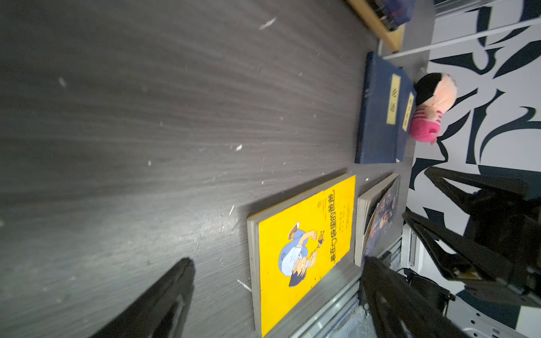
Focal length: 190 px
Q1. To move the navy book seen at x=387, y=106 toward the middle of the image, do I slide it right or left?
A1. left

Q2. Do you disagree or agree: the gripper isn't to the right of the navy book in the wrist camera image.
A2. agree

